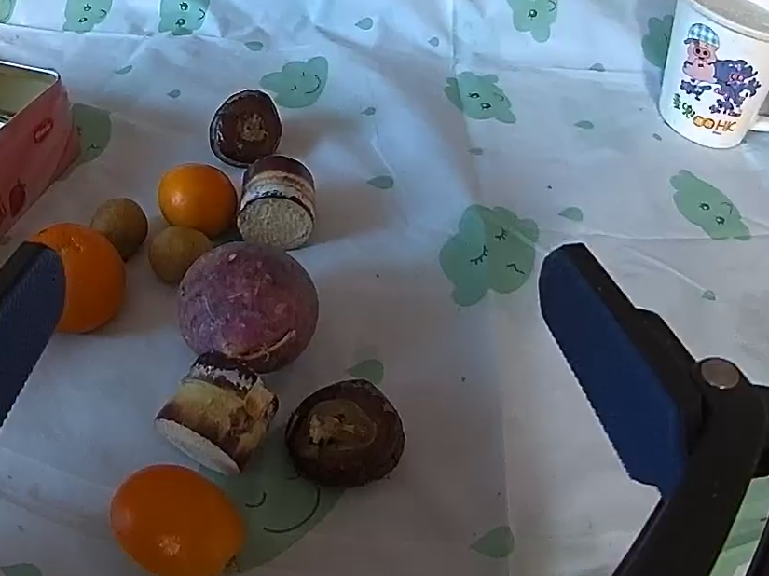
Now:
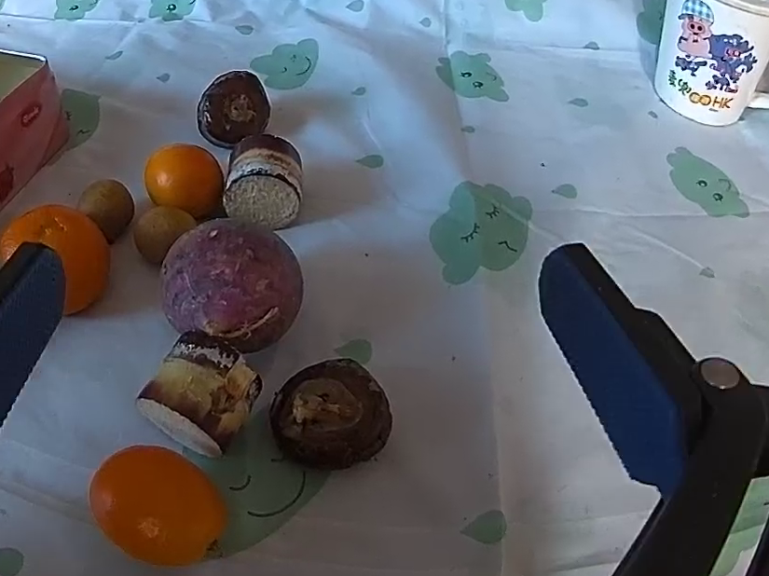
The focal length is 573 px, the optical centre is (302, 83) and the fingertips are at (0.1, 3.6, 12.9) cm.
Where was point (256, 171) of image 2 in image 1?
[271, 193]
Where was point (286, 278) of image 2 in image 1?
[303, 301]
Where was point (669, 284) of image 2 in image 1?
[672, 305]
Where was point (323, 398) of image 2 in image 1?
[339, 419]
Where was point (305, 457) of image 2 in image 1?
[320, 475]
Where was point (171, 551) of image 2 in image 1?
[190, 567]
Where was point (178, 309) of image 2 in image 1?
[196, 331]
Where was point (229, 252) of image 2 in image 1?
[248, 276]
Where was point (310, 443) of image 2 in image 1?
[326, 462]
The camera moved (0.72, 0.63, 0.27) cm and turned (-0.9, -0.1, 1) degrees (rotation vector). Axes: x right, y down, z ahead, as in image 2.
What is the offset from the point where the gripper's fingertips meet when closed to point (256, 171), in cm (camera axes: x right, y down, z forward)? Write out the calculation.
Same point in image 1: (271, 193)
Lens distortion: small
With the camera's turn undone = (271, 193) rotated by (0.9, 0.1, -1) degrees = (274, 184)
Parallax in x = 274 - 256 = 18 px
Pixels from centre = 274 - 302 = -28 px
Depth = (focal length × move right - pixels from centre × move ahead) / parallax = (573 × 0.72 - (-28) × 0.27) / 18 = (412.56 - (-7.56)) / 18 = 420.12 / 18 = 23.3 cm
Right of the camera = (x - centre x) × depth / focal length = (256 - 302) × 23.3 / 573 = -1.9 cm
Down from the camera = (y - centre y) × depth / focal length = (171 - 83) × 23.3 / 573 = 3.6 cm
From the fingertips = (right, down, depth) - fingertips = (-1.9, 3.6, 23.3) - (0.1, 3.6, 12.9) = (-2.0, 0.0, 10.4) cm
Would closing now pinch that exact spot? no
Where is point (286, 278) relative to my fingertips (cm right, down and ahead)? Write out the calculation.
Same point in image 1: (303, 301)
Lens distortion: small
With the camera's turn undone = (303, 301) rotated by (0.9, 0.1, -1) degrees = (308, 291)
Parallax in x = 308 - 286 = 22 px
Pixels from centre = 308 - 302 = 6 px
Depth = (focal length × move right - pixels from centre × move ahead) / parallax = (573 × 0.72 - 6 × 0.27) / 22 = (412.56 - 1.62) / 22 = 410.94 / 22 = 18.7 cm
Right of the camera ≈ -0.5 cm
Down from the camera ≈ 6.6 cm
From the fingertips = (right, down, depth) - fingertips = (-0.5, 6.6, 18.7) - (0.1, 3.6, 12.9) = (-0.6, 3.0, 5.8) cm
Would closing now pinch that exact spot? no
